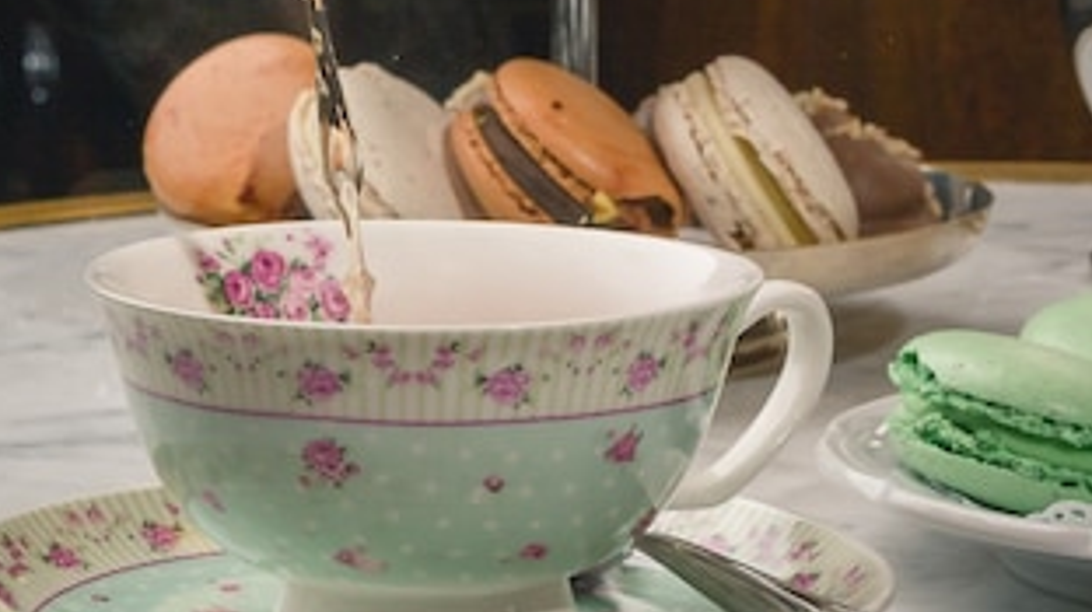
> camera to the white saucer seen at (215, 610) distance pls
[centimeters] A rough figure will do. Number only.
82
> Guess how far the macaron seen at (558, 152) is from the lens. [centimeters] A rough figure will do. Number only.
104
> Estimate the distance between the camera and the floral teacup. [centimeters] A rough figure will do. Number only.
76
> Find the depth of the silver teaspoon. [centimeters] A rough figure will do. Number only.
80
